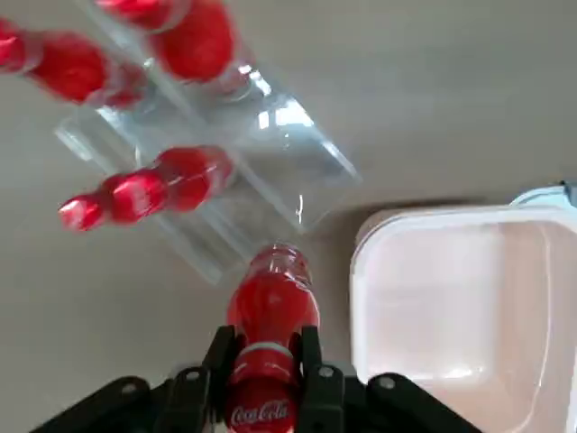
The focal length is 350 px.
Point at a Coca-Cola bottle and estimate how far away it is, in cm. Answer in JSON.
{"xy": [68, 65], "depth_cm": 23.7}
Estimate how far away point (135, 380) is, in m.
0.108
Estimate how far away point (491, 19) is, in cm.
41.8
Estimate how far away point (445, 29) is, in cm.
42.3
